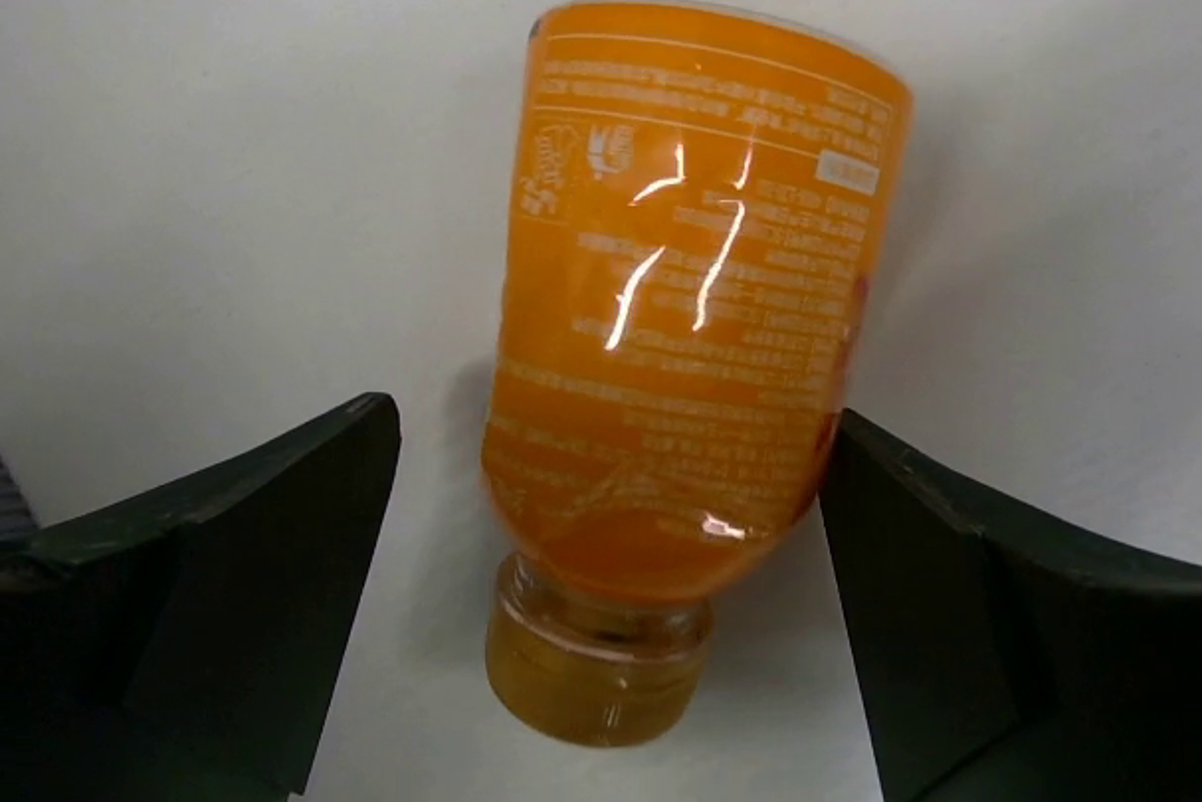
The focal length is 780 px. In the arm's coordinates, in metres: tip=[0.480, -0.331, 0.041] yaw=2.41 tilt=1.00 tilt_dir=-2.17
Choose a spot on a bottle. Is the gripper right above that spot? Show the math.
Bottle: pixel (709, 157)
Spot straight below the gripper: (602, 420)
Offset right in the picture ≈ 0.025 m
Offset up in the picture ≈ 0.035 m
Picture right, in the arm's axes = (cos(yaw), sin(yaw)) = (cos(2.41), sin(2.41)) = (-0.744, 0.668)
Picture up, in the arm's axes = (-sin(yaw), cos(yaw)) = (-0.668, -0.744)
Move = offset right × picture right + offset up × picture up = 0.025 × (-0.744, 0.668) + 0.035 × (-0.668, -0.744) = (-0.042, -0.009) m
Target = tip + move = (0.480, -0.331) + (-0.042, -0.009) = (0.438, -0.340) m
Length of the move = √((-0.042)² + (-0.009)²) = 0.043 m
Lined up (within 0.02 m)? 0.043 ≥ 0.02, so no
